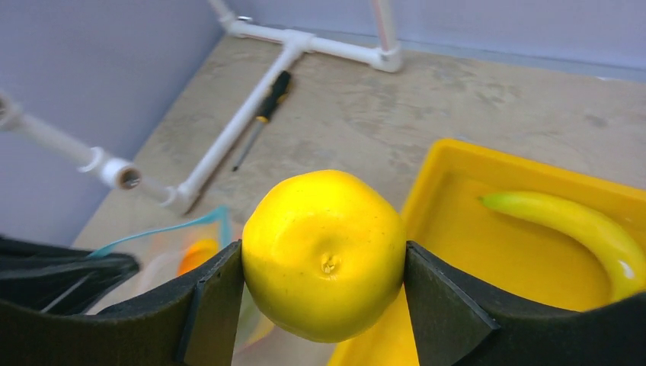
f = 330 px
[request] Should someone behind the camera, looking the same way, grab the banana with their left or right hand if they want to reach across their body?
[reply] left
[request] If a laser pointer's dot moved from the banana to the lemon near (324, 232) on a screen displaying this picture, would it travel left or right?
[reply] left
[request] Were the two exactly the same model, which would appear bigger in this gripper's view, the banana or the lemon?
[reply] the lemon
